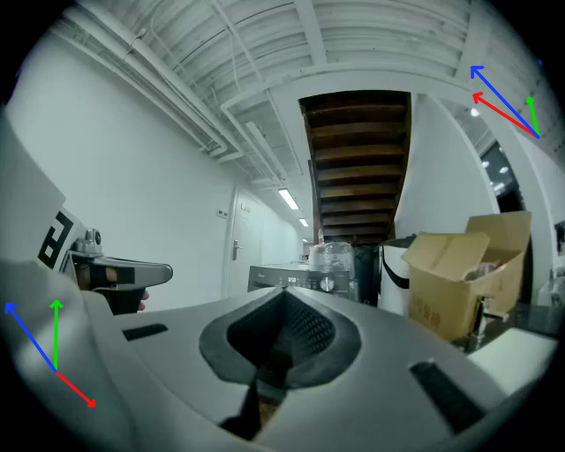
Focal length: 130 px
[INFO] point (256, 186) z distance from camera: 2.76 m
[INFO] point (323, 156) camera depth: 1.50 m
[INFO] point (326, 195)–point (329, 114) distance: 1.03 m
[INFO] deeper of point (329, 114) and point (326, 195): point (326, 195)
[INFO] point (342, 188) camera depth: 1.77 m
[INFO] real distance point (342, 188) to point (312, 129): 0.88 m
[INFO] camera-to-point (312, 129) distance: 1.36 m
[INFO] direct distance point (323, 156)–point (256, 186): 1.66 m
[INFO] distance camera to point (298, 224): 4.86 m
